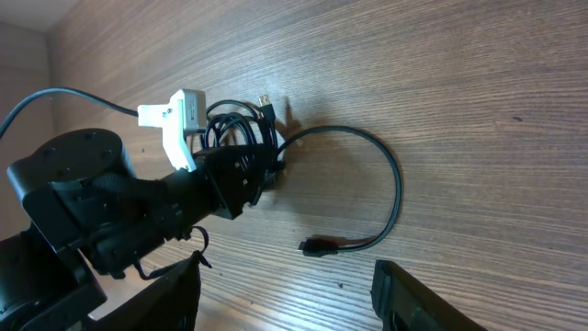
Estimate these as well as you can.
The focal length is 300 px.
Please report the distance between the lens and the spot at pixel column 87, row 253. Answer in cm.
around 23 cm
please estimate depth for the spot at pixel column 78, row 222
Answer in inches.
around 8 in
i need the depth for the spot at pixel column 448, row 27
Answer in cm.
around 27 cm
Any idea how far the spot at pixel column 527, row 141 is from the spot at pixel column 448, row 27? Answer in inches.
around 5 in
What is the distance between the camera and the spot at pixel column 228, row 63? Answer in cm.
around 43 cm
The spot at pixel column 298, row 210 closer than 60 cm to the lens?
yes
